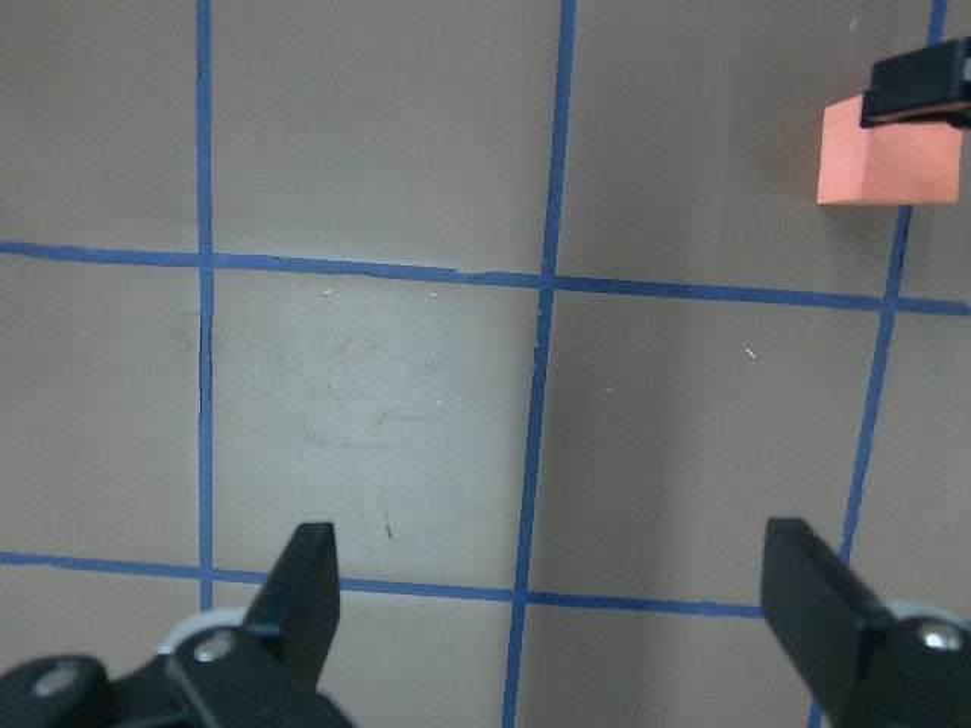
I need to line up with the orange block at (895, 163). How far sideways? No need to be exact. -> Just about 22 centimeters right.
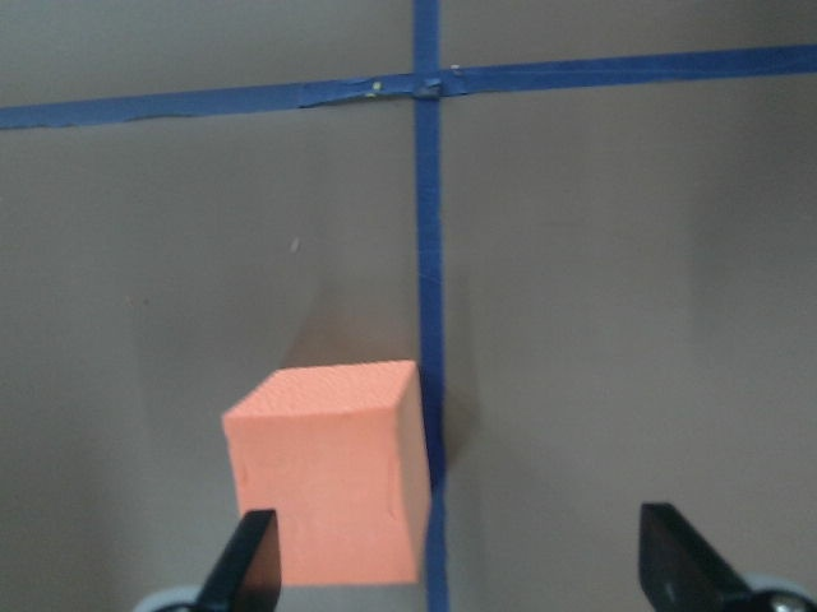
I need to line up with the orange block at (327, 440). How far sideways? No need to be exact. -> Just about 4 centimeters left.
